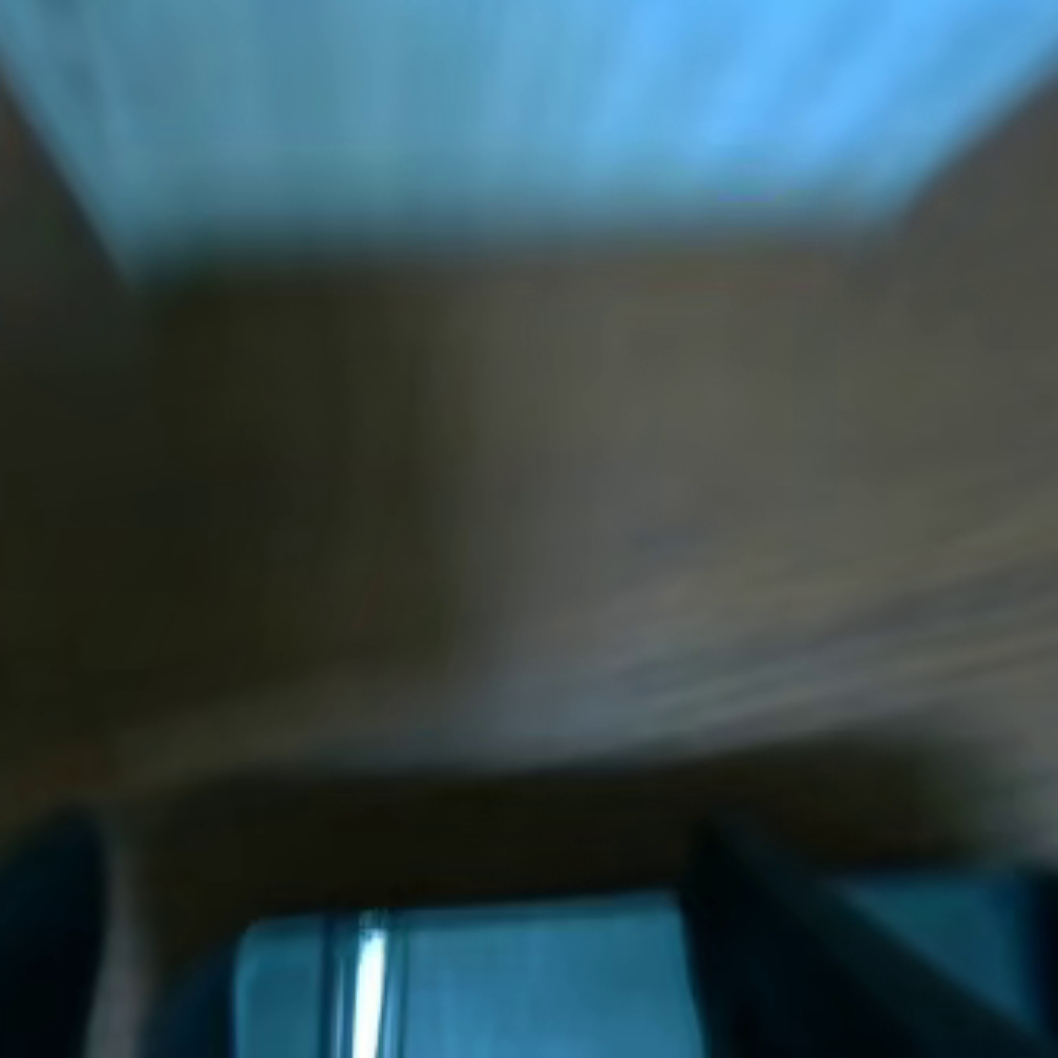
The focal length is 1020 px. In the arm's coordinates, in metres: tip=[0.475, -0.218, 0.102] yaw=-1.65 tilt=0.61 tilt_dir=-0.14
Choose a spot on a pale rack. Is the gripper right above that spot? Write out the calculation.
Pale rack: pixel (568, 67)
Where the gripper would land: (373, 752)
Gap right in the picture ≈ 0.033 m
Gap up in the picture ≈ 0.134 m
Picture right, in the arm's axes = (cos(yaw), sin(yaw)) = (cos(-1.65), sin(-1.65)) = (-0.079, -0.997)
Picture up, in the arm's axes = (-sin(yaw), cos(yaw)) = (0.997, -0.079)
Move = gap right * picture right + gap up * picture up = 0.033 * (-0.079, -0.997) + 0.134 * (0.997, -0.079) = (0.131, -0.043) m
Target = tip + move = (0.475, -0.218) + (0.131, -0.043) = (0.606, -0.261) m
Distance to move = sqrt(0.131^2 + (-0.043)^2) = 0.138 m
Lined up (within 0.02 m)? 0.138 >= 0.02, so no
